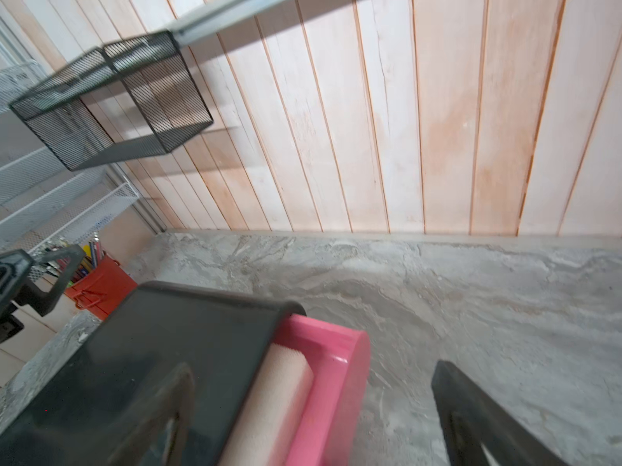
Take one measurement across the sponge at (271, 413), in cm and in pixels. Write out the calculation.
Real size ≈ 4.1 cm
Endpoints: (244, 402), (298, 424)
Size in pixels = √((298 - 244)² + (424 - 402)²) = 58 px
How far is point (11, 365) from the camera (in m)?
0.56
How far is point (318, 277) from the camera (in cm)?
47.5
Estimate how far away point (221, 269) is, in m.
0.58
